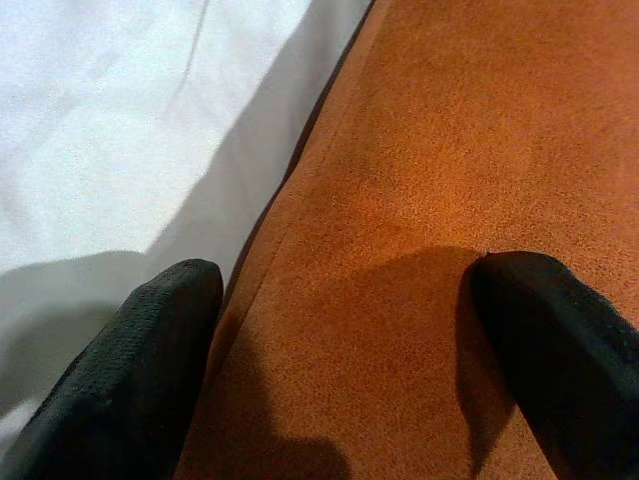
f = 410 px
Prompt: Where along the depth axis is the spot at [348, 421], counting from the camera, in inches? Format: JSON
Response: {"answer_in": 3.4}

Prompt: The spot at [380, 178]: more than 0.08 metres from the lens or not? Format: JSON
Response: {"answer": true}

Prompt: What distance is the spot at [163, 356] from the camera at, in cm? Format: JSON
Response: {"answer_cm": 6.8}

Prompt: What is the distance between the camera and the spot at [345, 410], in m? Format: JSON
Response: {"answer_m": 0.086}

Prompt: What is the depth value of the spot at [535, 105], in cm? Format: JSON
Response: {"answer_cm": 11.6}

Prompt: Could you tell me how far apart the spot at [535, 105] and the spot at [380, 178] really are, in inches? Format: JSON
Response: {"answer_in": 2.0}

